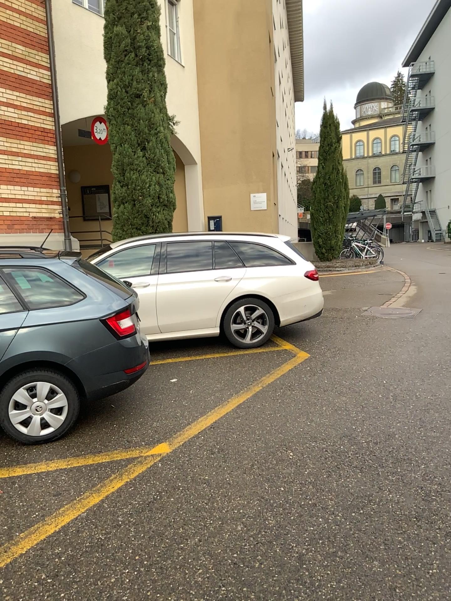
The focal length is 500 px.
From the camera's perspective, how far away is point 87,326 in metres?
3.84

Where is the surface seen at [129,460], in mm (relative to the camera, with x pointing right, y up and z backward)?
(-663, -1158, -3479)

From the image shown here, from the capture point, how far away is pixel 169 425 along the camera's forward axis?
4.05 metres

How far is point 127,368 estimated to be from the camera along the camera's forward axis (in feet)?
13.5

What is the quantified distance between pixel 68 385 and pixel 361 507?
2.25 m

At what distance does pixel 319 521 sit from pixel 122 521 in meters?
1.08

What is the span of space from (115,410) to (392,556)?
8.79 feet

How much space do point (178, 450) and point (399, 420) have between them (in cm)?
175

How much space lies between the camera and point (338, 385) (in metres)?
4.73

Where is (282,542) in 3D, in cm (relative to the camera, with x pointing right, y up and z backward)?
(29, -126, -254)

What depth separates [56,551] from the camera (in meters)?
2.54

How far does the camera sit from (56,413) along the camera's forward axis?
3.80 meters

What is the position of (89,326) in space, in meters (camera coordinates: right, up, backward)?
(-1.04, -0.25, -3.84)

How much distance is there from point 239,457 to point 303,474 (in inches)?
18.7

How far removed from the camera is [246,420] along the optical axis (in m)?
4.07

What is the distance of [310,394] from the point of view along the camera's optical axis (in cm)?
455

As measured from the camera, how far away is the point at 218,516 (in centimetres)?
278
